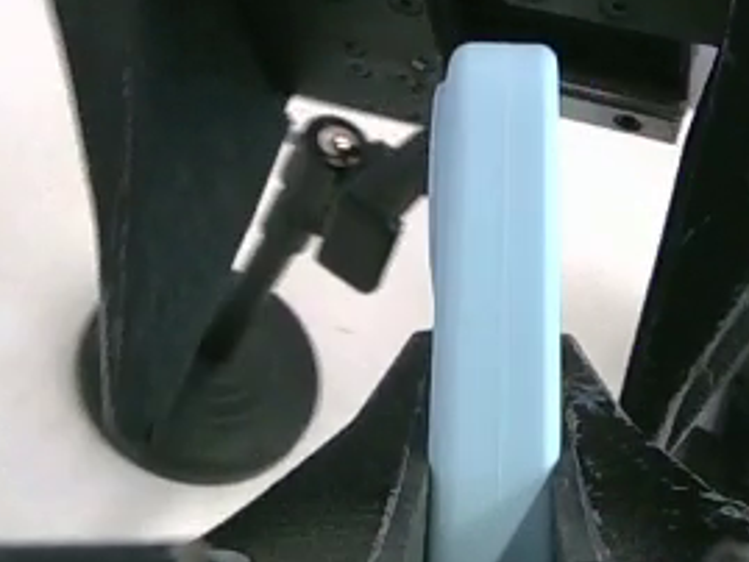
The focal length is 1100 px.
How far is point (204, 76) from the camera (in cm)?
19.7
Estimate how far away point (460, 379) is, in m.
0.100
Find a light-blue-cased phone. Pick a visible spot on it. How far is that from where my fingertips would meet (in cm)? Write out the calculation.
Where the fingertips would meet: at (495, 355), depth ≈ 14.9 cm
Light-blue-cased phone: at (497, 351), depth ≈ 10.2 cm
Ahead = object depth - fingertip depth = 10.2 - 14.9 = -4.7 cm
Right of the fingertips ≈ 0.1 cm
Down from the fingertips ≈ -0.6 cm
Total distance = √(ahead² + right² + down²) = √((-4.7)² + 0.1² + (-0.6)²) = 4.7 cm
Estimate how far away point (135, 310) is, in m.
0.190
